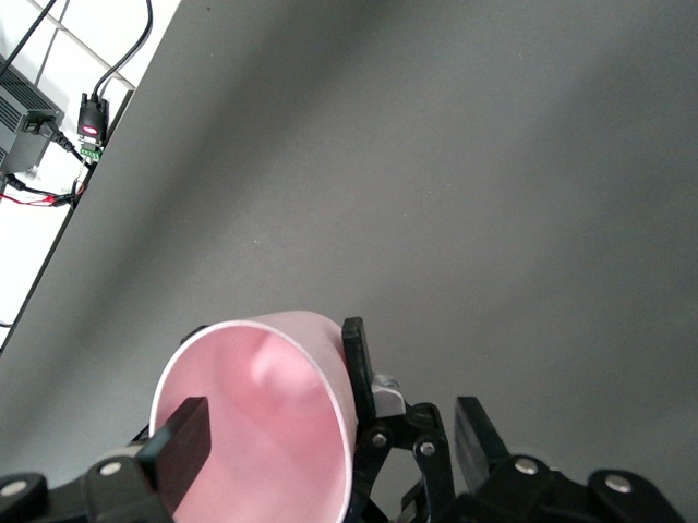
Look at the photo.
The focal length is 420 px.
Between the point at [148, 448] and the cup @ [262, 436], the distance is 9.9 centimetres.
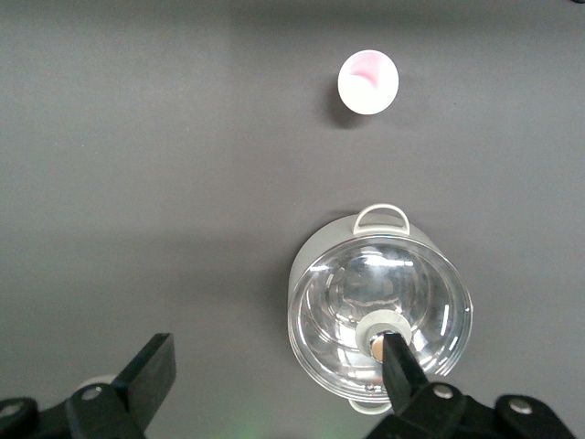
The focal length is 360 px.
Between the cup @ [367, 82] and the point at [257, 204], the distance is 24.5 centimetres.
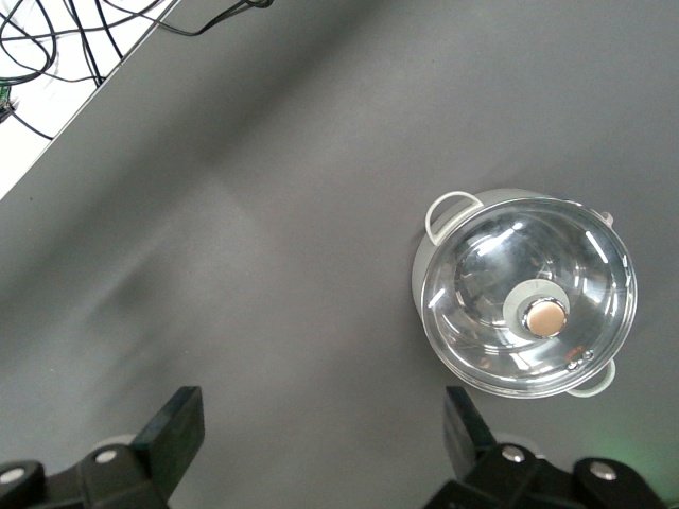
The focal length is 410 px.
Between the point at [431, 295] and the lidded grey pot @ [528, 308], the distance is 11.2 centimetres.
